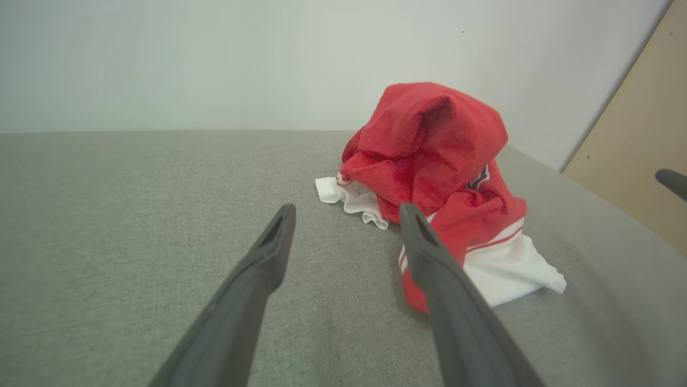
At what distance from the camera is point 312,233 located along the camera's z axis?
0.235 meters

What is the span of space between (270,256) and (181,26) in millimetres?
548

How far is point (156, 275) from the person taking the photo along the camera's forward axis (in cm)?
17.7

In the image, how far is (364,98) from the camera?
644 mm

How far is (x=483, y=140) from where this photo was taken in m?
0.200

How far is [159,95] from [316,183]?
1.371 feet

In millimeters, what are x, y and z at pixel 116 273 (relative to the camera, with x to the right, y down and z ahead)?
(-156, 47, 172)

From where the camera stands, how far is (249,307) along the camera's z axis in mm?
69

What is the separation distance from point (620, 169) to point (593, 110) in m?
0.255

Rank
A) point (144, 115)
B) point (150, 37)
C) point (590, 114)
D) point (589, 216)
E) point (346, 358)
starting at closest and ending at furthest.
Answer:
point (346, 358) < point (589, 216) < point (150, 37) < point (144, 115) < point (590, 114)

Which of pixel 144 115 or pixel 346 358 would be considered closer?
pixel 346 358

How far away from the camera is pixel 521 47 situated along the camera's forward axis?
2.353 feet

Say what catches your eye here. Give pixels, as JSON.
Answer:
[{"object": "tan panel", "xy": [639, 139]}]

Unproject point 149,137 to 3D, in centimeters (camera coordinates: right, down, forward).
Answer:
(-25.7, -8.8, 33.4)

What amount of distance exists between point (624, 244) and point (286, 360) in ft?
1.486

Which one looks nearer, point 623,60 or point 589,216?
point 589,216

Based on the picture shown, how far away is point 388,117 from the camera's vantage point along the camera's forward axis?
0.773ft

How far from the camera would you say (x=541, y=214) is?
1.127 feet
